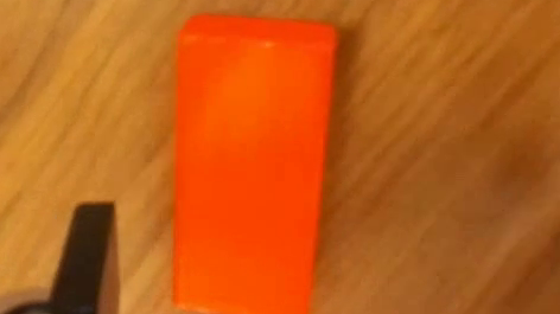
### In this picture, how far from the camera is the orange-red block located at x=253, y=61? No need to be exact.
approximately 16 cm

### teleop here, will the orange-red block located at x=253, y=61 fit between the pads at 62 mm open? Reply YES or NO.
YES

